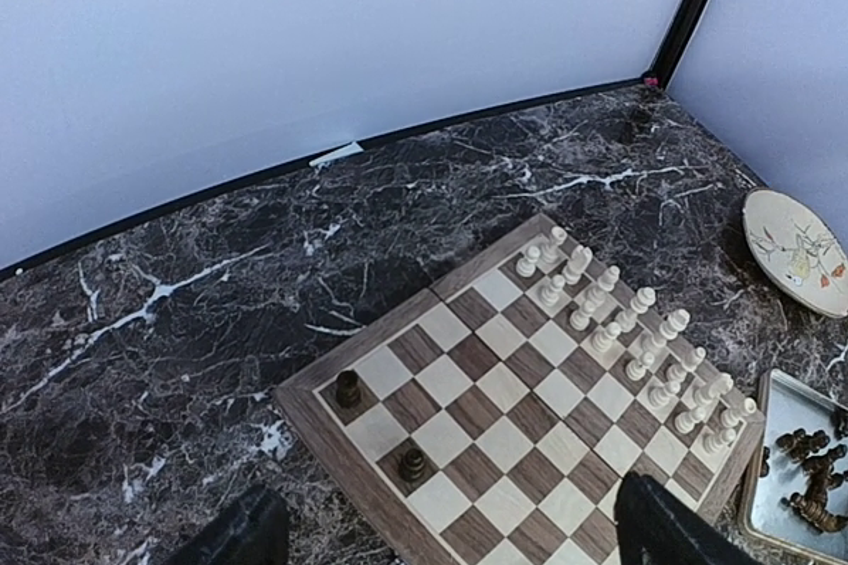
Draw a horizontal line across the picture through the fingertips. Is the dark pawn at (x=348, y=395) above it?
Yes.
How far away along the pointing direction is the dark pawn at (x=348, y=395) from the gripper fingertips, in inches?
6.9 in.
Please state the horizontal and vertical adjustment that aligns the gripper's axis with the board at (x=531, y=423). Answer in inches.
2.3 in right and 6.0 in down.
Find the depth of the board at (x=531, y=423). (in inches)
12.6 in.
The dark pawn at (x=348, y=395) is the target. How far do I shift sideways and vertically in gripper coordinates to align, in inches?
2.5 in left and 4.7 in down.
